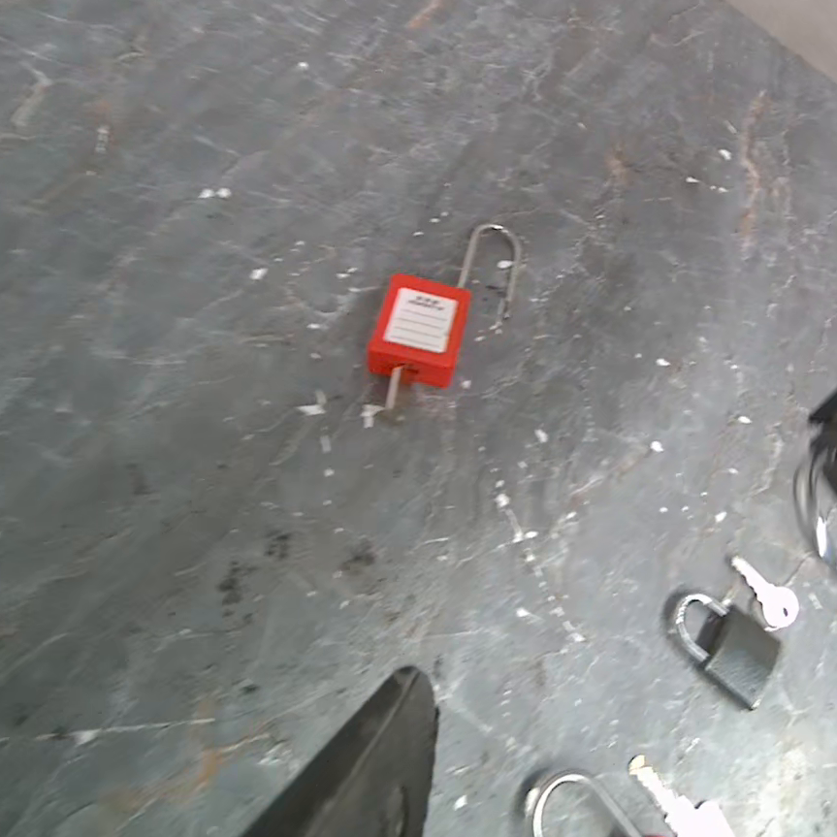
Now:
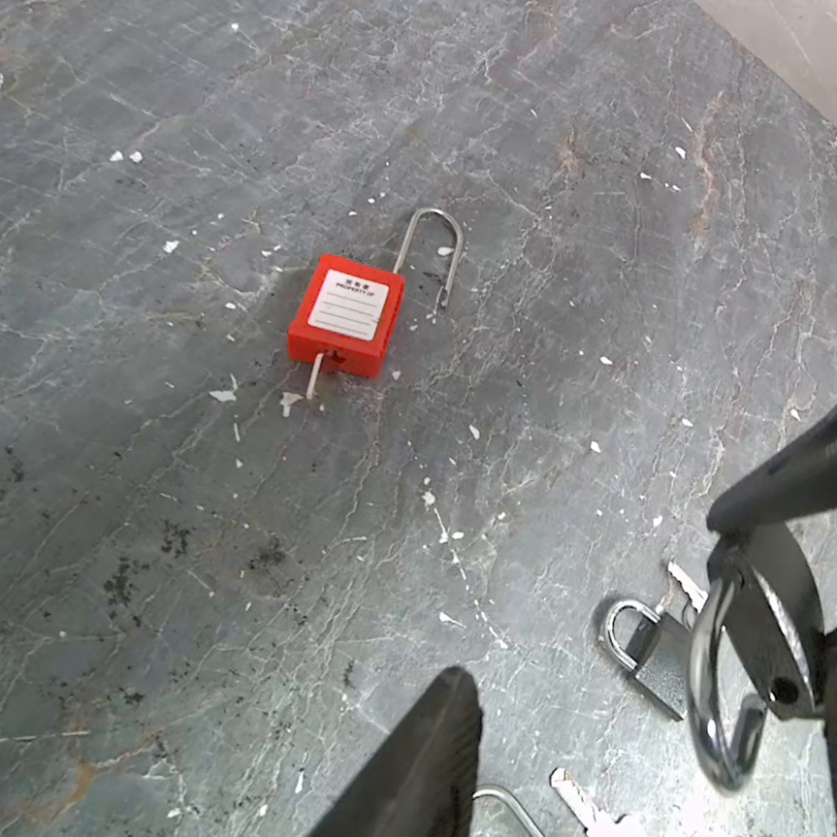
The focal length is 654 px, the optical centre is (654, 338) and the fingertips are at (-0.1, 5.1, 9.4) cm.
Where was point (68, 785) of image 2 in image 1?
[198, 768]
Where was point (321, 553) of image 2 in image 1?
[407, 554]
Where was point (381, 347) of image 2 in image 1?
[451, 358]
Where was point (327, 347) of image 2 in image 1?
[402, 361]
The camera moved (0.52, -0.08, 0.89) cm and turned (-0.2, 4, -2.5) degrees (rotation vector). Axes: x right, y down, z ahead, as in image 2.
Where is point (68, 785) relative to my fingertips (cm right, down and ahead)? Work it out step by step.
In image 1: (198, 768)
Lens distortion: small
Corrected for the turn = (198, 768) rotated by (0.2, -4, 2.5) degrees = (108, 766)
Disparity in x = 108 - 68 = 40 px
Pixels from centre = 108 - 654 = -546 px
Depth = (focal length * move right - pixels from centre * move ahead) / disparity = (654 * 0.52 - (-546) * 0.89) / 40 = (340.08 - (-485.94)) / 40 = 826.02 / 40 = 20.7 cm
Right of the camera: about -18.6 cm
Down from the camera: about 13.3 cm
Offset = (right, down, depth) - fingertips = (-18.6, 13.3, 20.7) - (-0.1, 5.1, 9.4) = (-18.5, 8.2, 11.3) cm
Would closing now pinch that exact spot? no
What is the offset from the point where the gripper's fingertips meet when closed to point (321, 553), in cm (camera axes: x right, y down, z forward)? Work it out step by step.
In image 1: (407, 554)
Lens distortion: small
Corrected for the turn = (407, 554) rotated by (0.2, -4, 2.5) degrees = (344, 546)
Disparity in x = 344 - 321 = 23 px
Pixels from centre = 344 - 654 = -310 px
Depth = (focal length * move right - pixels from centre * move ahead) / disparity = (654 * 0.52 - (-310) * 0.89) / 23 = (340.08 - (-275.9)) / 23 = 615.98 / 23 = 26.8 cm
Right of the camera: about -13.7 cm
Down from the camera: about 8.3 cm
Offset = (right, down, depth) - fingertips = (-13.7, 8.3, 26.8) - (-0.1, 5.1, 9.4) = (-13.6, 3.2, 17.4) cm
Would closing now pinch that exact spot? no
